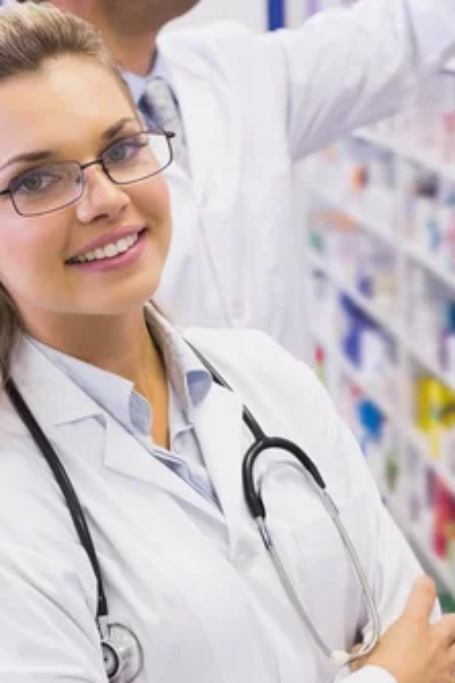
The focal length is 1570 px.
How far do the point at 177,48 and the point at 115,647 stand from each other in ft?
5.39

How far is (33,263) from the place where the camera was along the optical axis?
155cm

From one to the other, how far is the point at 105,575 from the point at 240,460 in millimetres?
229

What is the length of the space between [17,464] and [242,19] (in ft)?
12.3

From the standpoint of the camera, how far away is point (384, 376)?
460 centimetres

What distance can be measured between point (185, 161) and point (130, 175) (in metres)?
1.19

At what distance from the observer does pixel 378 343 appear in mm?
4698

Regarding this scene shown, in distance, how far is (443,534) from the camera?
3.99 m

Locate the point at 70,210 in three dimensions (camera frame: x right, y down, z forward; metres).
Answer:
(-0.15, -0.13, 1.54)

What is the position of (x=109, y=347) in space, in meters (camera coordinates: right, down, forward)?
(-0.12, 0.01, 1.66)

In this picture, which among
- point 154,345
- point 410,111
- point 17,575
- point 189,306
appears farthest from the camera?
point 410,111

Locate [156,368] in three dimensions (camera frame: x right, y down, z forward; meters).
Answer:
(-0.08, 0.03, 1.76)

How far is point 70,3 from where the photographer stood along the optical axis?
2.67 m

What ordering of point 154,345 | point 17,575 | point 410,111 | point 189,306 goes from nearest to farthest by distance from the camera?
point 17,575 < point 154,345 < point 189,306 < point 410,111

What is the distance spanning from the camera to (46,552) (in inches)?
58.8

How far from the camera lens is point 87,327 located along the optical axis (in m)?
1.64

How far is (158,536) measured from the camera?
158 centimetres

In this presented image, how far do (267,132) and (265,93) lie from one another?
0.26 ft

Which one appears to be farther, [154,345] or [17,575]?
[154,345]

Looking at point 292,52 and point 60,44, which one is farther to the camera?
point 292,52

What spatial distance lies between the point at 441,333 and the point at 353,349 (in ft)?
4.17

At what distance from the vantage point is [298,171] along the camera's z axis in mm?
5664

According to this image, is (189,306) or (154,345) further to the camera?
(189,306)
